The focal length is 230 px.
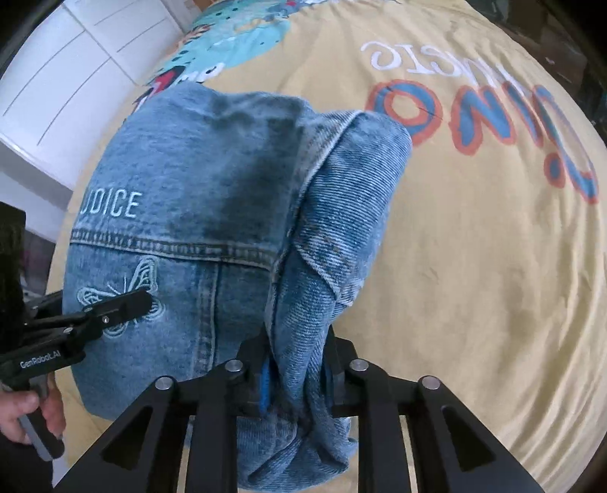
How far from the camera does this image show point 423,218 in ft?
0.449

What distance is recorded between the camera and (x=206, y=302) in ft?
0.377

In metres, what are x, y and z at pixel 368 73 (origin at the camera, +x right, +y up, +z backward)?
(0.079, 0.209, -0.195)

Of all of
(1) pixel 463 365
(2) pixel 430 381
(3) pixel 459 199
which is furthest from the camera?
(3) pixel 459 199

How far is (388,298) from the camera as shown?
13.2cm

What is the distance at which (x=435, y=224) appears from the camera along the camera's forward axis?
134 mm

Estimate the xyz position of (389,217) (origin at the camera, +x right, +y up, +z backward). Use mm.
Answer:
(59, 27, -144)

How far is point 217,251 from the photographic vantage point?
4.71 inches

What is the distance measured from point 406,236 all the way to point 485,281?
6.3 centimetres

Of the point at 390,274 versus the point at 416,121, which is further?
the point at 416,121

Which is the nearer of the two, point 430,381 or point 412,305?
point 430,381

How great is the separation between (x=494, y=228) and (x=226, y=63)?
480mm

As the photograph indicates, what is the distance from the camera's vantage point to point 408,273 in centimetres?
13.2

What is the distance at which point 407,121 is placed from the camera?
6.29 inches

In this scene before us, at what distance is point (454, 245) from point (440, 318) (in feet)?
0.156

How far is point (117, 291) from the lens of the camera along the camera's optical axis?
0.345ft

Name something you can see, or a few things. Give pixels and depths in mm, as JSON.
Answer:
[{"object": "yellow cloth", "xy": [474, 266], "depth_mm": 120}]

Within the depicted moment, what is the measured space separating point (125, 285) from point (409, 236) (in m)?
0.174
